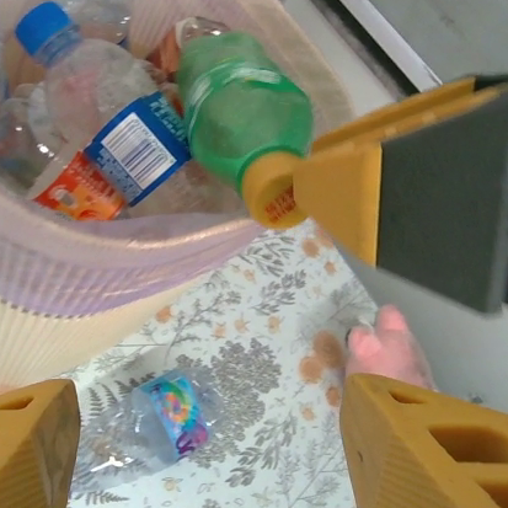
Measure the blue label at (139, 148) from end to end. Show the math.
True span ≈ 5.0 cm
Edges: (107, 176), (177, 116)
Span in the image = √((177 - 107)² + (176 - 116)²) = 92 px
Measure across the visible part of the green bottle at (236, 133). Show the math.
True span ≈ 5.8 cm
Edges: (190, 142), (312, 120)
Span in the image = √((312 - 190)² + (142 - 120)²) = 124 px
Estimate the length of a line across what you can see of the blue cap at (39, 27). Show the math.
True span ≈ 2.9 cm
Edges: (19, 41), (64, 12)
Span in the image = √((64 - 19)² + (41 - 12)²) = 54 px
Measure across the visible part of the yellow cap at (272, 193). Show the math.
True span ≈ 3.1 cm
Edges: (268, 152), (276, 229)
Span in the image = √((276 - 268)² + (229 - 152)²) = 77 px
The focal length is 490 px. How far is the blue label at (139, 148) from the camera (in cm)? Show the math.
Distance from the camera = focal length × true span / span in the image = 490 × 5.0 / 92 = 26.6 cm
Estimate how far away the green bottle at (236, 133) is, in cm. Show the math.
Distance from the camera = focal length × true span / span in the image = 490 × 5.8 / 124 = 22.9 cm
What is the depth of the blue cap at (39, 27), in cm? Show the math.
Distance from the camera = focal length × true span / span in the image = 490 × 2.9 / 54 = 26.3 cm
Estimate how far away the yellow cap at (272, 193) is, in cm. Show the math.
Distance from the camera = focal length × true span / span in the image = 490 × 3.1 / 77 = 19.7 cm
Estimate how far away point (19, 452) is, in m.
0.067
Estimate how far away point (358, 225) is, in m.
0.140
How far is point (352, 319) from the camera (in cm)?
62.7
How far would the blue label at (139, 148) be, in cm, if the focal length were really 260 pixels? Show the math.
Distance from the camera = focal length × true span / span in the image = 260 × 5.0 / 92 = 14.1 cm
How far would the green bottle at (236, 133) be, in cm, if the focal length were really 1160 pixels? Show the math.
Distance from the camera = focal length × true span / span in the image = 1160 × 5.8 / 124 = 54.3 cm
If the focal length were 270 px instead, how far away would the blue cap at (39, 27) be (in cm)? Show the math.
Distance from the camera = focal length × true span / span in the image = 270 × 2.9 / 54 = 14.5 cm
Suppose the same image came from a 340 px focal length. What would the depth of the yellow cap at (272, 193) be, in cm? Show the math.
Distance from the camera = focal length × true span / span in the image = 340 × 3.1 / 77 = 13.7 cm
